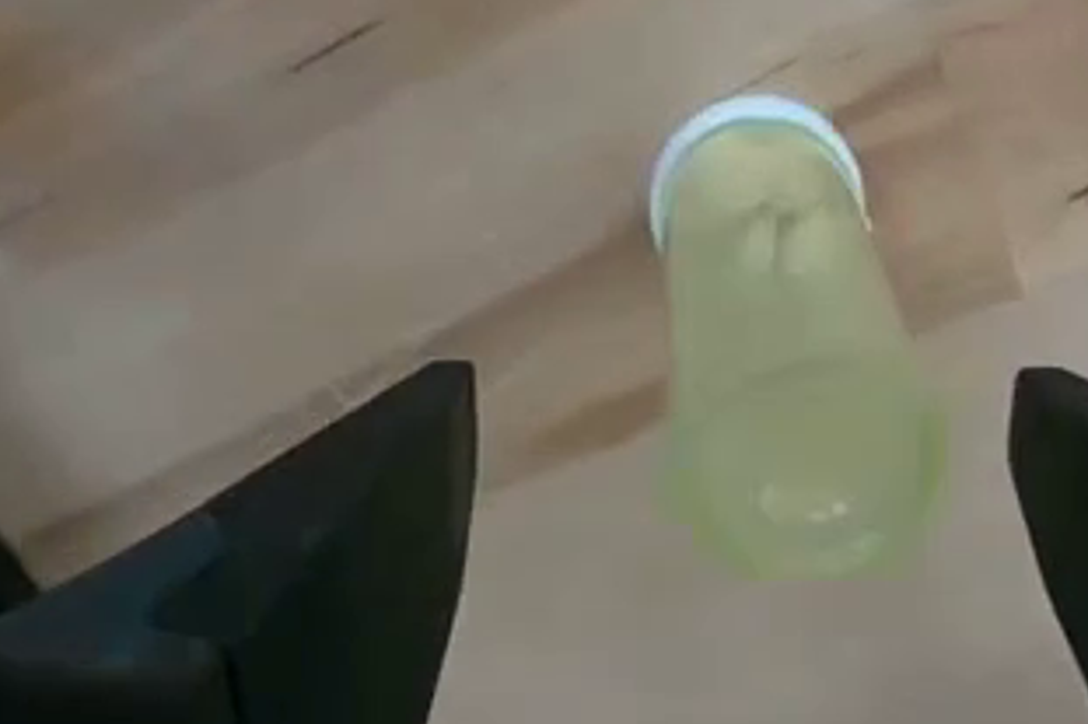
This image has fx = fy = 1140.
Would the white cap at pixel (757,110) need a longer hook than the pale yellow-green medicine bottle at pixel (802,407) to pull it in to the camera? yes
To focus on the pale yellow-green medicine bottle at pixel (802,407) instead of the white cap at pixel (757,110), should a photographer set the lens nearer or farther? nearer
